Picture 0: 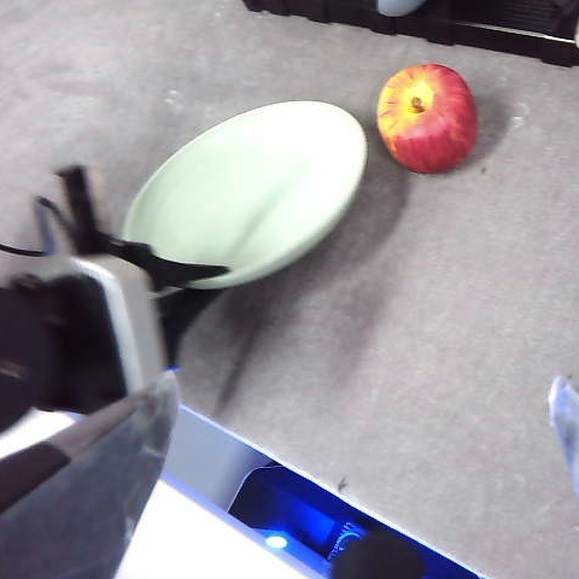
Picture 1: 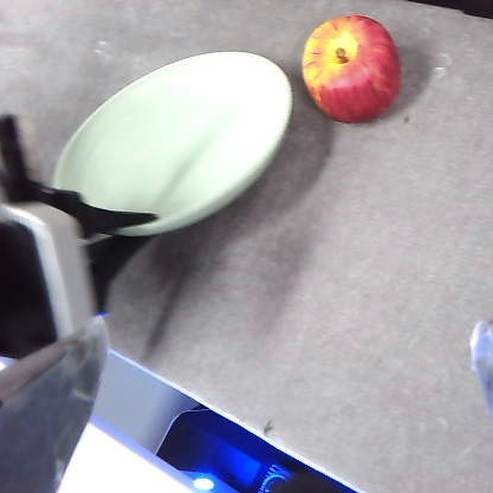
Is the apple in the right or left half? Right
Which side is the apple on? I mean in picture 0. Right
